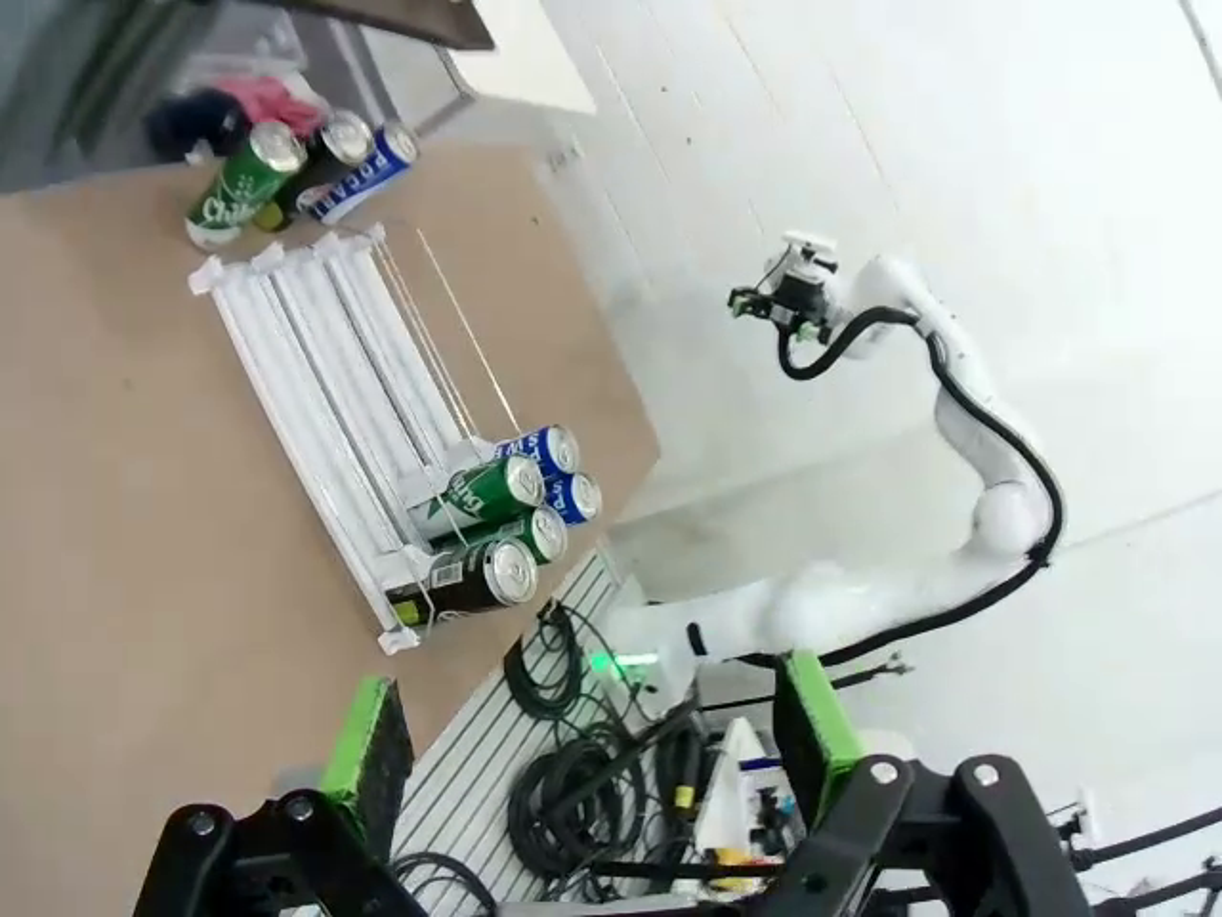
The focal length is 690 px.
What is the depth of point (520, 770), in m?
0.886
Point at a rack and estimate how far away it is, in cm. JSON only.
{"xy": [367, 411], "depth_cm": 64.5}
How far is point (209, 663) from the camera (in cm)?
44.0
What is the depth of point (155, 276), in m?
0.476
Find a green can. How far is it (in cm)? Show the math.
Pixel: (493, 491)
Edges: (466, 471), (484, 522)
Size in the image = √((484 − 466)² + (522 − 471)²) = 54 px
Real size ≈ 4.8 cm
Depth = focal length × real size / size in the image = 690 × 4.8 / 54 = 61.3 cm
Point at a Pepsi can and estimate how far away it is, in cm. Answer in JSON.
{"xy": [392, 157], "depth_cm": 59.4}
